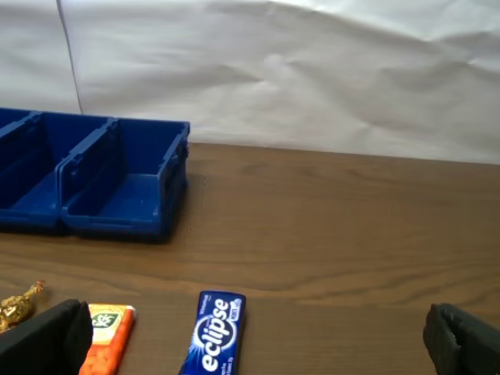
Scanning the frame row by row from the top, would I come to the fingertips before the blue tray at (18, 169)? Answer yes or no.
no
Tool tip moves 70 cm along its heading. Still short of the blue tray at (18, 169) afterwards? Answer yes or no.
no
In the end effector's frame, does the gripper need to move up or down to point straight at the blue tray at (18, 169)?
down
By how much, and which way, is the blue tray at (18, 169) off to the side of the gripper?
left by 0.287 m
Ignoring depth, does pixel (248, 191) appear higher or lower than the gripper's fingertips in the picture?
higher
